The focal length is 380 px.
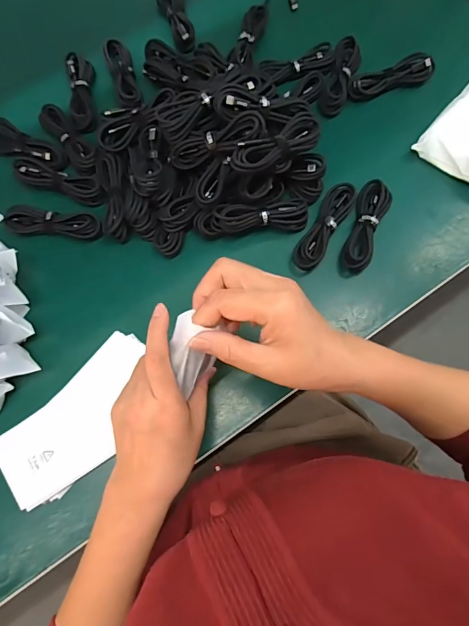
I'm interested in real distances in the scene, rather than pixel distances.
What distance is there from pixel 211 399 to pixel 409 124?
43.3 cm

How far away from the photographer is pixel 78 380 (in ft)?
1.345

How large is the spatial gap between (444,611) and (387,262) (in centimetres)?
34.8

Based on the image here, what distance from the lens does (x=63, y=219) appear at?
0.444 m

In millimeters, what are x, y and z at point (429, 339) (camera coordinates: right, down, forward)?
(655, 89, 1268)

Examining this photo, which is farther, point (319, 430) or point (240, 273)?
point (319, 430)

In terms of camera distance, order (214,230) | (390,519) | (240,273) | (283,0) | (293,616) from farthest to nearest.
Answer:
(283,0), (214,230), (240,273), (390,519), (293,616)

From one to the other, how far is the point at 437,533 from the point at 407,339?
1.176 meters

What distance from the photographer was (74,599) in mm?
292

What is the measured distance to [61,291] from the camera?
44.2cm

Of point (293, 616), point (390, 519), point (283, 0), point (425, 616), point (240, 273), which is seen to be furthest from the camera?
point (283, 0)

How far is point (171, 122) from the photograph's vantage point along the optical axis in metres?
0.408

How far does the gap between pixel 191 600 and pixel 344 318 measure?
295 millimetres

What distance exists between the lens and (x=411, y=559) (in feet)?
0.657

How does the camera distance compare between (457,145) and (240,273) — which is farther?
(457,145)

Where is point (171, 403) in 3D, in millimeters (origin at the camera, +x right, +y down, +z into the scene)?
(-48, 68, 286)

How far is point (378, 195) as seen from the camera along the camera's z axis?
1.458 feet

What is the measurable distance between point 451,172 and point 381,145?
0.091m

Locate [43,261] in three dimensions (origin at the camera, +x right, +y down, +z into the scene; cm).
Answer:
(-22.6, -6.1, 44.6)

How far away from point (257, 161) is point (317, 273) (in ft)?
0.474

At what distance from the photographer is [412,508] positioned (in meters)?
0.227

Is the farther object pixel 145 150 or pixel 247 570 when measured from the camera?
pixel 145 150

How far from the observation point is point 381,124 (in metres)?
0.499
